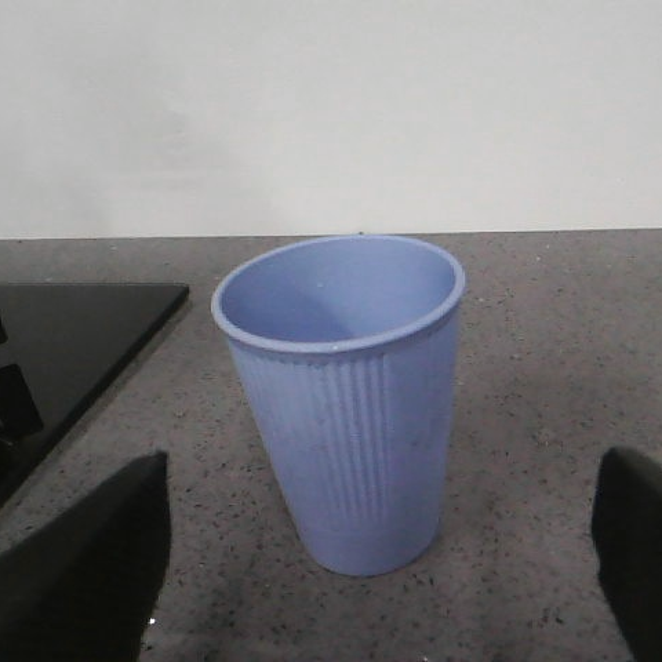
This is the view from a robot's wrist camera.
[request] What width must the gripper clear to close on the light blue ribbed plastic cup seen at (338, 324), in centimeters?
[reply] approx. 6.7cm
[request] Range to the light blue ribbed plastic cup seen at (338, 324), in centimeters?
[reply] approx. 26.6cm
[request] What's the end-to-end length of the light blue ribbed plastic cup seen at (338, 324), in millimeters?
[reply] approx. 120mm
